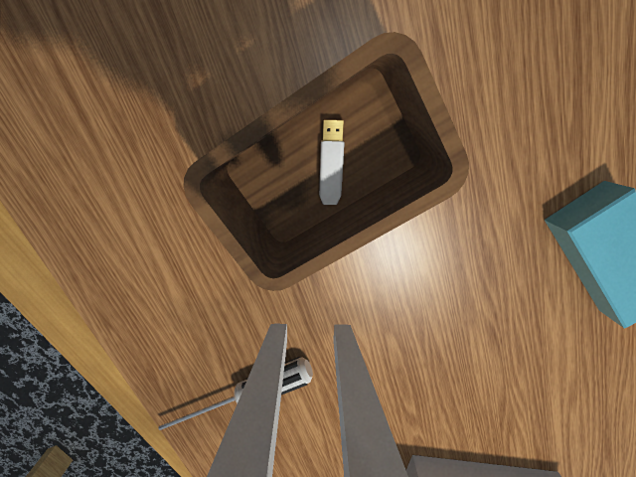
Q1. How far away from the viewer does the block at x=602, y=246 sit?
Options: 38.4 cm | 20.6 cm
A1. 20.6 cm

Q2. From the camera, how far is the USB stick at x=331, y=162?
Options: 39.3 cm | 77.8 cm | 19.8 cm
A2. 19.8 cm

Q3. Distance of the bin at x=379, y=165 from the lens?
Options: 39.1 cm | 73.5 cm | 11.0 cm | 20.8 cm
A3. 20.8 cm

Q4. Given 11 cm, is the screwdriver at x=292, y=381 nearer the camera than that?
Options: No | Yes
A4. No

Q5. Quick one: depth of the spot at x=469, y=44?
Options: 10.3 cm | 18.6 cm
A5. 18.6 cm

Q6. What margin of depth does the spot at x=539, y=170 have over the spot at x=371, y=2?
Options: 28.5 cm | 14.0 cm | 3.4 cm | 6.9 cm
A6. 3.4 cm

